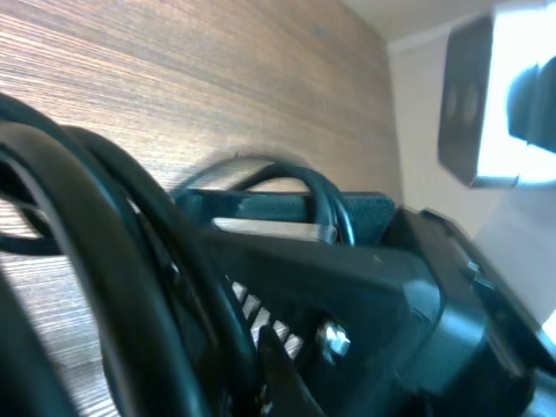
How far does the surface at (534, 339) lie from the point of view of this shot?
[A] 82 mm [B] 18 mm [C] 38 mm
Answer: [A]
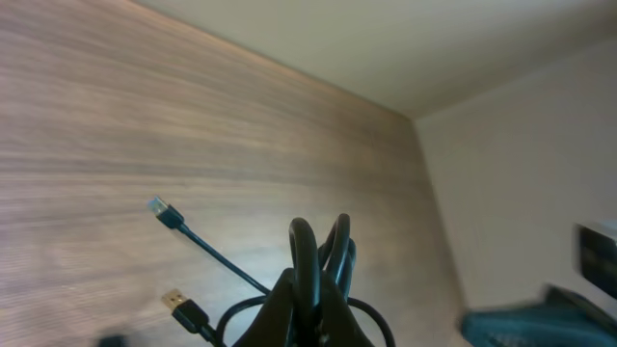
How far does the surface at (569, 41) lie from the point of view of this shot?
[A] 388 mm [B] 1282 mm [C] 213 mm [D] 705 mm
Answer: [D]
